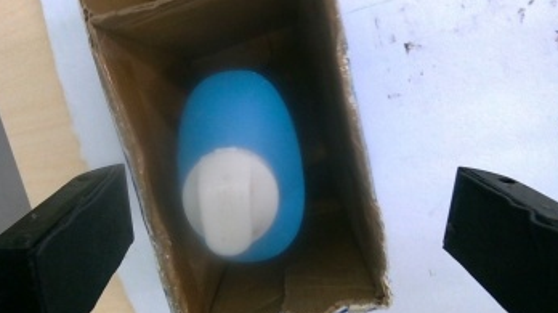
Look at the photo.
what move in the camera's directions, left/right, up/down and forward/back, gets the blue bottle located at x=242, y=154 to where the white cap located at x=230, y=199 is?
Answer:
Left by 4 mm, down by 14 mm and back by 10 mm.
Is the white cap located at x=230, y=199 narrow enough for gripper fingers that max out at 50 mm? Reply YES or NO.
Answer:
YES.
